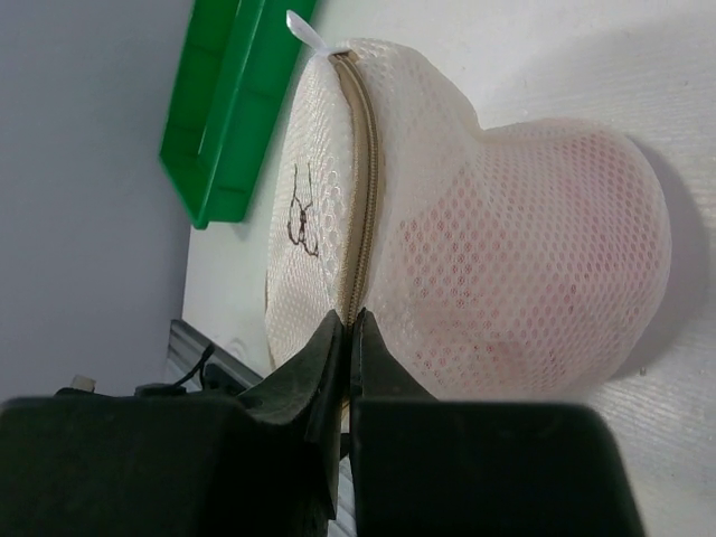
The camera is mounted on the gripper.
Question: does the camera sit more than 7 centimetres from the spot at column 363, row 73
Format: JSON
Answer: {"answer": true}

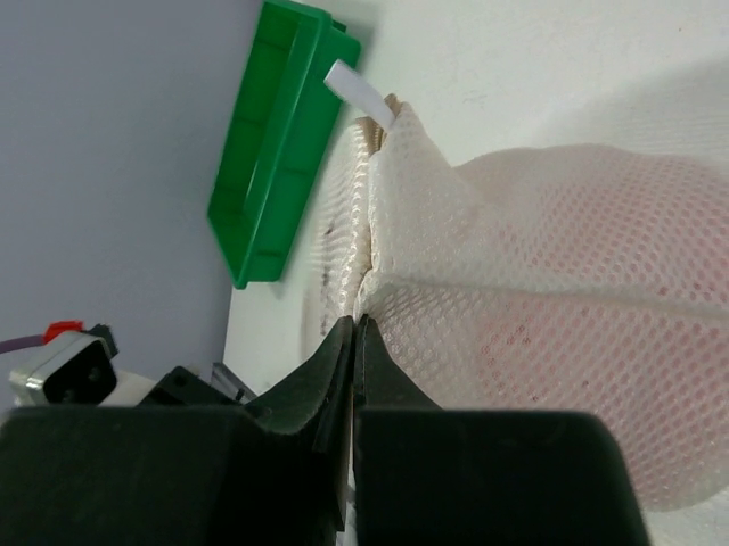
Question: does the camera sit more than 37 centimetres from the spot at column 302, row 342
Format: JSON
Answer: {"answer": true}

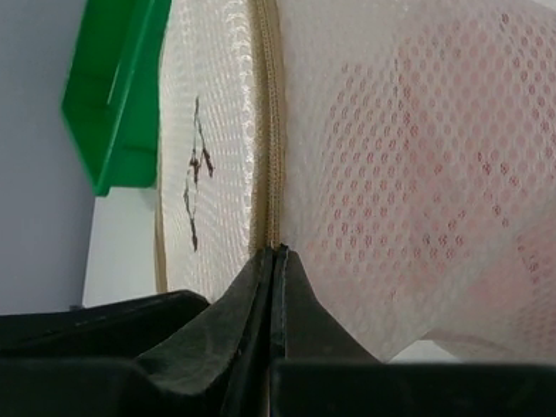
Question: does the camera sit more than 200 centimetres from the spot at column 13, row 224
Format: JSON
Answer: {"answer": false}

